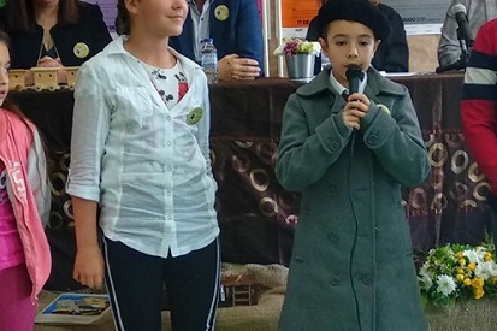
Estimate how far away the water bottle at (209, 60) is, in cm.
269.3
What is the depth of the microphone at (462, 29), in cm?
278.2
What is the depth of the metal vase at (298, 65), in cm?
255.9
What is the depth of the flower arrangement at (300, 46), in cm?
254.1
